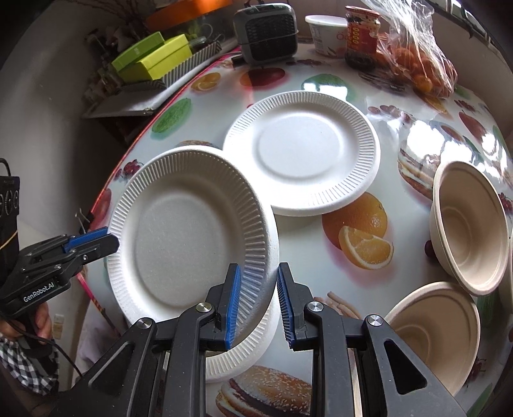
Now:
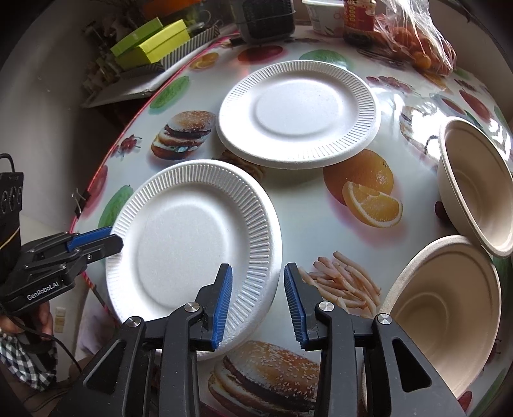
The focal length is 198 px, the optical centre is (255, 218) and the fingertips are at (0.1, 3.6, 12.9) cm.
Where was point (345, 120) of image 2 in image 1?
[345, 160]
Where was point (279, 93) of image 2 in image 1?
[281, 129]
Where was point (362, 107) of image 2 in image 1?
[363, 146]
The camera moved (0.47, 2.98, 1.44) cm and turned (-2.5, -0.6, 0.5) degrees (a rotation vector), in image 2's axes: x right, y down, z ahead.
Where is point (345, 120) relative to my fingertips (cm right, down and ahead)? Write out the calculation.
Match in image 1: (345, 160)
Lens distortion: too large to triangulate
Estimated depth: about 16.3 cm
Right of the camera: about 8.8 cm
Down from the camera: about -9.7 cm
Offset = (right, down, depth) - fingertips = (8.8, -9.7, 16.3) - (0.1, 3.6, 12.9) = (8.7, -13.3, 3.4) cm
Between the fingers? no
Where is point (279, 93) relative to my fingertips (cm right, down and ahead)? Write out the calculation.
Match in image 1: (281, 129)
Lens distortion: too large to triangulate
Estimated depth: about 19.8 cm
Right of the camera: about 2.7 cm
Down from the camera: about -14.6 cm
Offset = (right, down, depth) - fingertips = (2.7, -14.6, 19.8) - (0.1, 3.6, 12.9) = (2.6, -18.2, 6.9) cm
Between the fingers? no
